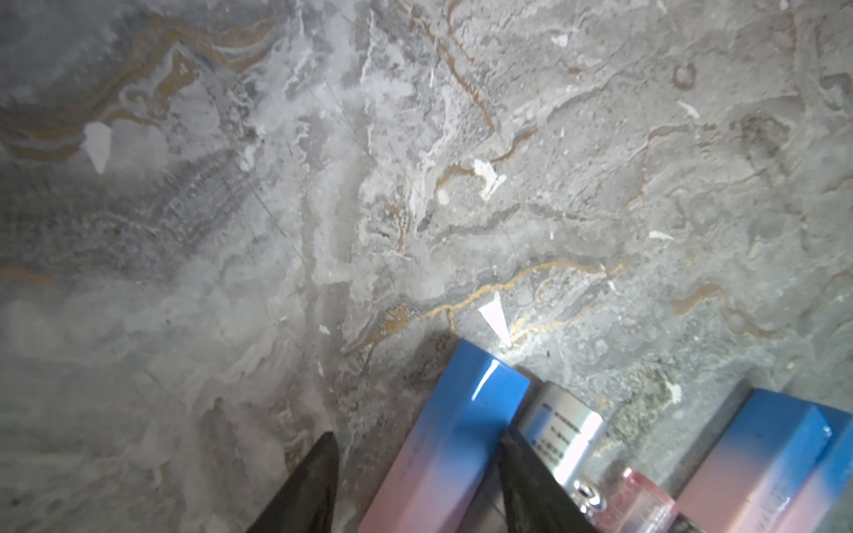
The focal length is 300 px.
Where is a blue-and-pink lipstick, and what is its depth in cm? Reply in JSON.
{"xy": [462, 416], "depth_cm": 9.0}
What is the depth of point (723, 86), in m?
0.134
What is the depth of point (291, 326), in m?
0.093
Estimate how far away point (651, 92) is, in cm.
12.5
